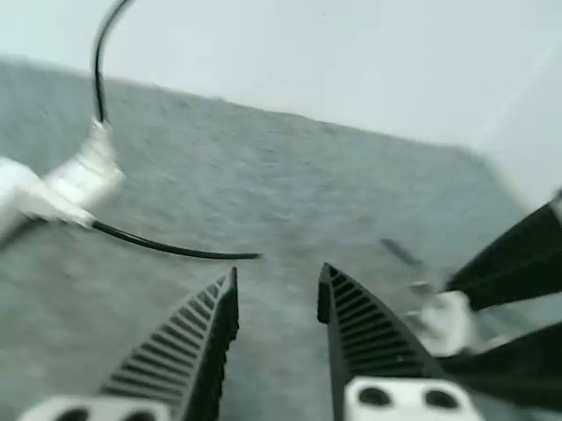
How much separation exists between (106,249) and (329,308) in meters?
0.183

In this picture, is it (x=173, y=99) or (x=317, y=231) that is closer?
(x=317, y=231)

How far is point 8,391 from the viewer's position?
0.174 meters

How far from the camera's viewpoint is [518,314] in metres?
0.408

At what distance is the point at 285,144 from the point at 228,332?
0.378 metres

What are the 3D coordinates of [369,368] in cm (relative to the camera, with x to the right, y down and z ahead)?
(2.0, 3.6, 9.0)

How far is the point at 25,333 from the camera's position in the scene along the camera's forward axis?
19.6 cm

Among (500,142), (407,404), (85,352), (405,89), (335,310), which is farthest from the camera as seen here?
(500,142)

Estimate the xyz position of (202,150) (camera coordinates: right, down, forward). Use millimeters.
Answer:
(-75, -60, 384)

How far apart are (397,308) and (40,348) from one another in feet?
0.841

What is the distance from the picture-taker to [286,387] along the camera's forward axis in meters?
0.236

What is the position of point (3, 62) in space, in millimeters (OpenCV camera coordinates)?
(-255, -138, 364)

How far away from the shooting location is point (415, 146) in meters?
0.655

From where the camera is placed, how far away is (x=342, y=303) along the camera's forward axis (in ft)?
0.387

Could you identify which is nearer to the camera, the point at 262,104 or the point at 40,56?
the point at 40,56

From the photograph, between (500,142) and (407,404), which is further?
(500,142)

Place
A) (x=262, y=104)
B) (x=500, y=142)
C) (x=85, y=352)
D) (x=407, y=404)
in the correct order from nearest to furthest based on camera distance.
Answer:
1. (x=407, y=404)
2. (x=85, y=352)
3. (x=262, y=104)
4. (x=500, y=142)

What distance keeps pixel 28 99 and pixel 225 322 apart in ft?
1.089

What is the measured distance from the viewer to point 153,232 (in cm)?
28.0

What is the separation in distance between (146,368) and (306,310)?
21.3 centimetres

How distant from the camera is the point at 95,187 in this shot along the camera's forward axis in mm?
262

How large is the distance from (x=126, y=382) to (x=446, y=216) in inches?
19.39

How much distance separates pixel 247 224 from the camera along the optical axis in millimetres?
329
